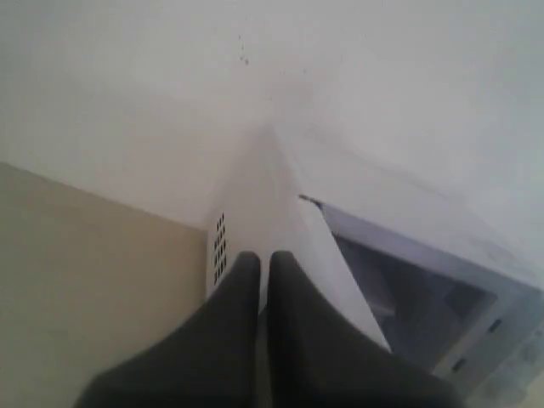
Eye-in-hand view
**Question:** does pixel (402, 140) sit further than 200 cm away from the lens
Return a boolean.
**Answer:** false

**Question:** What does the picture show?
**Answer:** A dim, blurry view past dark gripper fingers of a pale box-like object with slots in its side and an open front, beside a tan surface.

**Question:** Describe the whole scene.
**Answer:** A pale, box-like object with a row of dark slots on its side and an open, shadowed front sits at the right, against a whitish background. A plain tan surface fills the left side. Dark, blurry gripper fingers rise from the bottom edge in the foreground.

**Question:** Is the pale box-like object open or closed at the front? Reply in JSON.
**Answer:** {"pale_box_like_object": "open"}

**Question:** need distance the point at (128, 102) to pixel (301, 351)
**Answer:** 60.5 cm

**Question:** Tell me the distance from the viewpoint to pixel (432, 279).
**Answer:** 57.0 cm

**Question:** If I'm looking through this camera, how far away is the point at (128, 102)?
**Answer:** 61.3 cm

